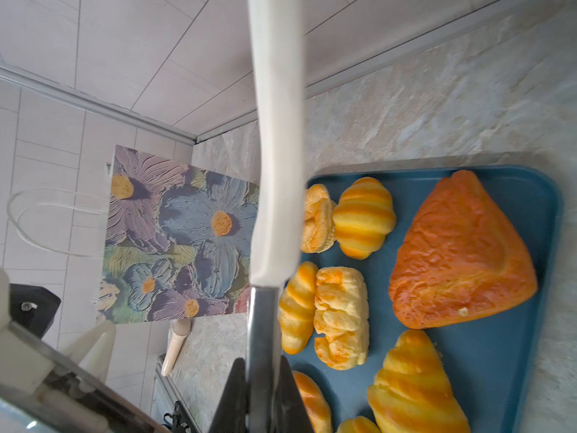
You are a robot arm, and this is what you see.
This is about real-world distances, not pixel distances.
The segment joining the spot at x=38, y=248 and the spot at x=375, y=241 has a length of 815 mm.
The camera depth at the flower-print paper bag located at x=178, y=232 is 322 mm.
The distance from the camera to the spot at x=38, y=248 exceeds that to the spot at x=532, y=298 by 334 mm.
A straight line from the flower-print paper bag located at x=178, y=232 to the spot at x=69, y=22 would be 374 mm long.
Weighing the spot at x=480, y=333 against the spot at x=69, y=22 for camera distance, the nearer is the spot at x=480, y=333.
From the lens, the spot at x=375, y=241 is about 293 mm away.
